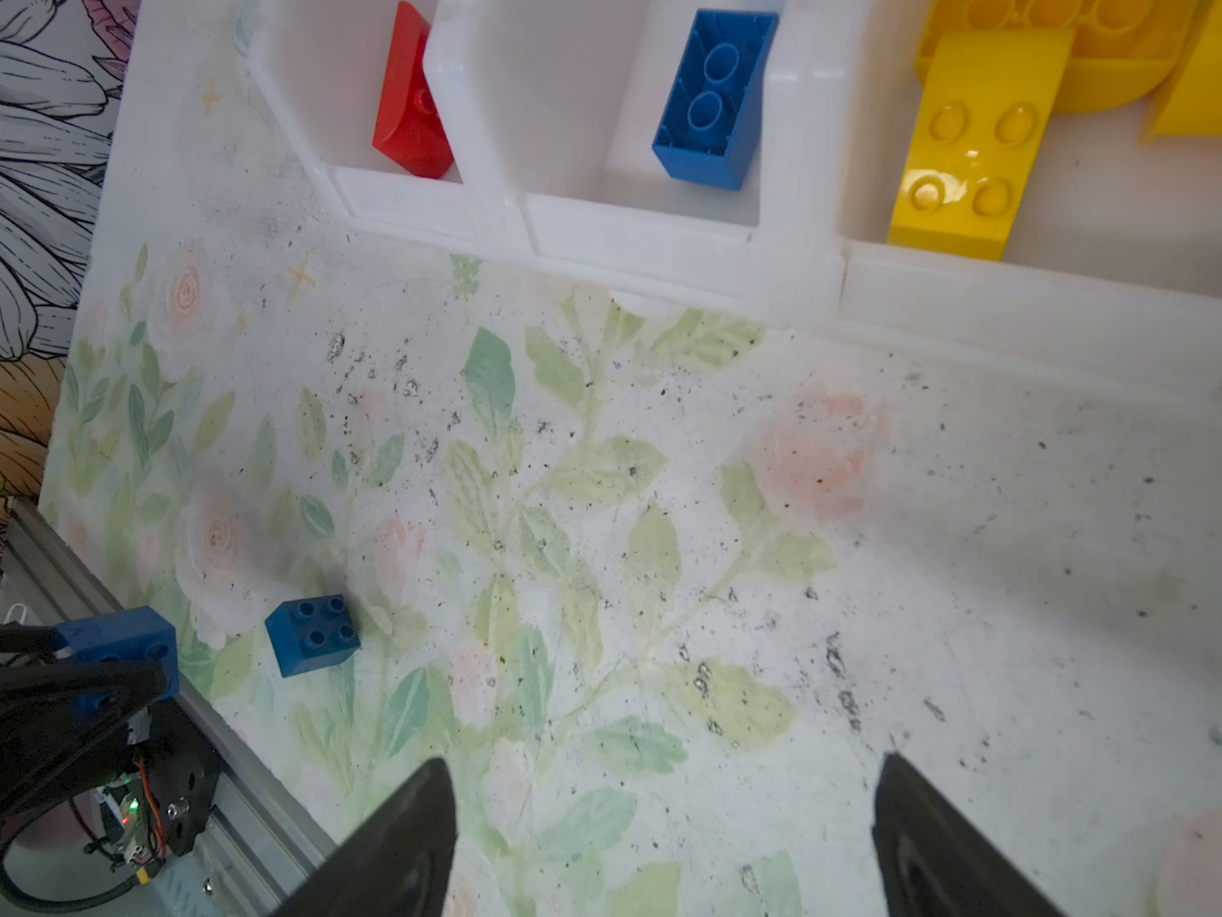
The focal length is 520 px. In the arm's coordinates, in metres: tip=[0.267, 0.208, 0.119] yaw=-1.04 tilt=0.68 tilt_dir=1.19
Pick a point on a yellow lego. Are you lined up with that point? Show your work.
Yellow lego: at (994, 72)
Going straight down, the gripper lands at: (787, 649)
Error right in the image ≈ 0.065 m
Error up in the image ≈ 0.154 m
Image right, in the arm's axes = (cos(yaw), sin(yaw)) = (cos(-1.04), sin(-1.04)) = (0.506, -0.862)
Image up, in the arm's axes = (-sin(yaw), cos(yaw)) = (0.862, 0.506)
Move = error right × image right + error up × image up = 0.065 × (0.506, -0.862) + 0.154 × (0.862, 0.506) = (0.166, 0.022) m
New position = tip + move = (0.267, 0.208) + (0.166, 0.022) = (0.433, 0.230) m
Distance to move = √(0.166² + 0.022²) = 0.167 m
Lined up (within 0.02 m)? 0.167 ≥ 0.02, so no
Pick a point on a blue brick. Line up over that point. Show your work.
Blue brick: at (310, 628)
Going straight down, the gripper lands at: (787, 649)
Error right in the image ≈ -0.243 m
Error up in the image ≈ -0.008 m (measured parallel to the ground, though from here the point appears above the landing spot)
Image right, in the arm's axes = (cos(yaw), sin(yaw)) = (cos(-1.04), sin(-1.04)) = (0.506, -0.862)
Image up, in the arm's axes = (-sin(yaw), cos(yaw)) = (0.862, 0.506)
Move = error right × image right + error up × image up = -0.243 × (0.506, -0.862) + (-0.008) × (0.862, 0.506) = (-0.130, 0.205) m
New position = tip + move = (0.267, 0.208) + (-0.130, 0.205) = (0.137, 0.413) m
Distance to move = √((-0.130)² + 0.205²) = 0.243 m
Lined up already (within 0.02 m)? 0.243 ≥ 0.02, so no
